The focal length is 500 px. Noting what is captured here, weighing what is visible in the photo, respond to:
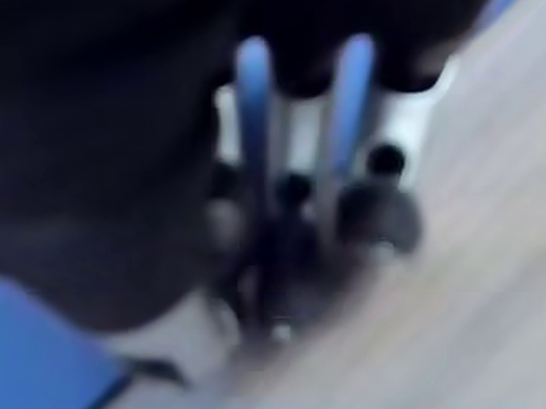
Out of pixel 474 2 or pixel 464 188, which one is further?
pixel 464 188

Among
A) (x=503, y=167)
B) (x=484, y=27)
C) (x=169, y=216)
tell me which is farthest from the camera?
(x=484, y=27)

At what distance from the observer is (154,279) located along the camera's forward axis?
2.87 inches

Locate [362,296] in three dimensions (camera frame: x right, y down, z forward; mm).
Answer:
(24, 25, 133)

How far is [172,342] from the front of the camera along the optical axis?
0.291ft

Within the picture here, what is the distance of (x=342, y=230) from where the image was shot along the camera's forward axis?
0.359ft

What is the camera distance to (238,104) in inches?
4.00

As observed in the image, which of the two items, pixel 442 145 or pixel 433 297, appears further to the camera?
pixel 442 145

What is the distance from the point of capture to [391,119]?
11.1cm

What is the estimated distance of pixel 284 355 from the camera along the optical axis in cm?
13.3

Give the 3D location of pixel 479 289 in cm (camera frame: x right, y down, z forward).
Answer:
(4.6, 1.9, 11.5)

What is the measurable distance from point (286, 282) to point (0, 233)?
2.76 inches

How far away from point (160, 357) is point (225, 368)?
0.167ft

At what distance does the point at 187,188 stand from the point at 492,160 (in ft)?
0.354

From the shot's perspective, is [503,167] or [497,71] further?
[497,71]

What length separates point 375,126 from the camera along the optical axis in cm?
11.0

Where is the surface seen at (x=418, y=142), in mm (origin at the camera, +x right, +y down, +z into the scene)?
(31, -13, 113)

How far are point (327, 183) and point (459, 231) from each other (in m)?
0.045

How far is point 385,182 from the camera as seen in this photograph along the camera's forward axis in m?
0.110

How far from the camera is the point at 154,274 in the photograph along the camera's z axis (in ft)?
0.237

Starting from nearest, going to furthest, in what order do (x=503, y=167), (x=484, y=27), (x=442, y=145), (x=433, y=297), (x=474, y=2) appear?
(x=474, y=2), (x=433, y=297), (x=503, y=167), (x=442, y=145), (x=484, y=27)

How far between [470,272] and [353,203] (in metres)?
0.035

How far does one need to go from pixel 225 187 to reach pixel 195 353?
3.3 centimetres
